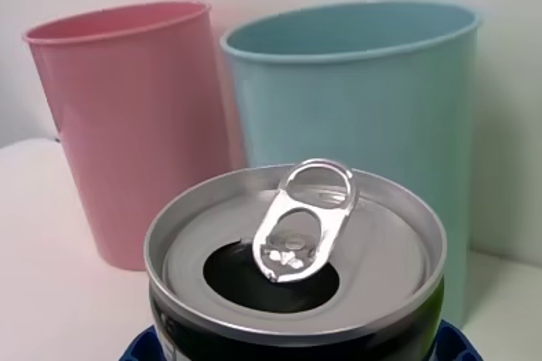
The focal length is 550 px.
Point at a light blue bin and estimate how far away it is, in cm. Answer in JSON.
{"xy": [403, 93], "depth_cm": 28.8}
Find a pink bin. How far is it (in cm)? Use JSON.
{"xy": [134, 110], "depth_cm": 44.1}
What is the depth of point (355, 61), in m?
0.275
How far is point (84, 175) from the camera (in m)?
0.478
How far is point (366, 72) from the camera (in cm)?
27.8
